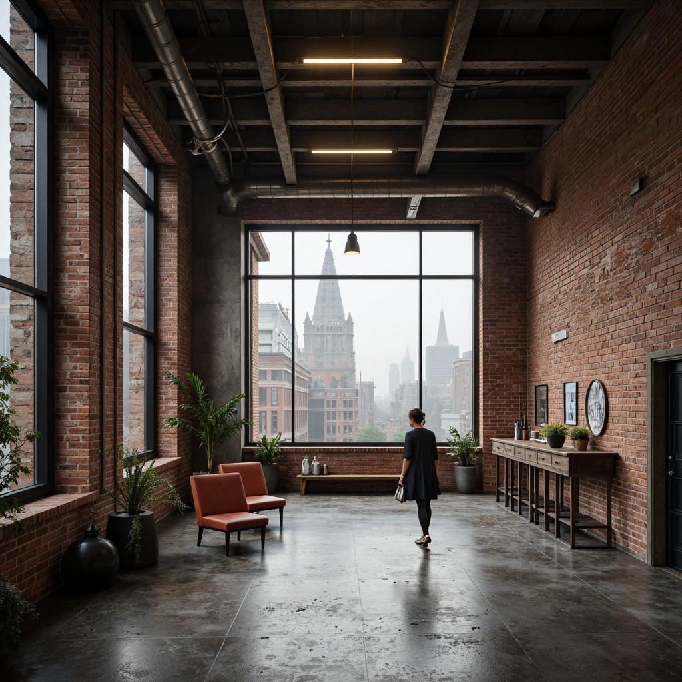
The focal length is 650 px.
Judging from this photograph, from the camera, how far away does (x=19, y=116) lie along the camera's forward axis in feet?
18.9

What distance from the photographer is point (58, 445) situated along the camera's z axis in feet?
19.6

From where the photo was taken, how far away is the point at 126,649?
413 cm

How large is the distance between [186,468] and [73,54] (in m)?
6.19

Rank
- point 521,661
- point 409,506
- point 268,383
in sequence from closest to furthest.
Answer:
point 521,661 → point 409,506 → point 268,383

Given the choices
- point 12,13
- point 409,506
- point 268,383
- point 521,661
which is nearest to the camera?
point 521,661

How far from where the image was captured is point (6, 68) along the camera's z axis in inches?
215

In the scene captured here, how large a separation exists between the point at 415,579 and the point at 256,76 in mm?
6314

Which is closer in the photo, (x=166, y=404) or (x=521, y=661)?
(x=521, y=661)

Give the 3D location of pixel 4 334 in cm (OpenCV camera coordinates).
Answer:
(-282, -6, 540)

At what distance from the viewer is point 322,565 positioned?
6.21 metres

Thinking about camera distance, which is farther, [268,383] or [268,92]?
[268,383]

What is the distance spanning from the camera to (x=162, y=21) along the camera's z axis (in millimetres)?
6051

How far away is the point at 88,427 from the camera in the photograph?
6016 millimetres

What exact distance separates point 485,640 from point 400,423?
747 cm

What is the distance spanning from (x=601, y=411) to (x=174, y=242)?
6460mm

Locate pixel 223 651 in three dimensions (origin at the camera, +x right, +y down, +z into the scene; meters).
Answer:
(-0.74, 1.96, 4.09)

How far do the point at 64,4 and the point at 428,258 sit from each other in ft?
24.3

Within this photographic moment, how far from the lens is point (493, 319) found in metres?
11.2

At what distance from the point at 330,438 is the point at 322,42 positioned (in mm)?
6770

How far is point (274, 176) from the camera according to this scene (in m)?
10.4

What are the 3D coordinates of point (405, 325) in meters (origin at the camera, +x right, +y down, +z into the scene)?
(1.17, -0.29, 11.78)

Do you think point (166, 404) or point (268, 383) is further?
point (268, 383)
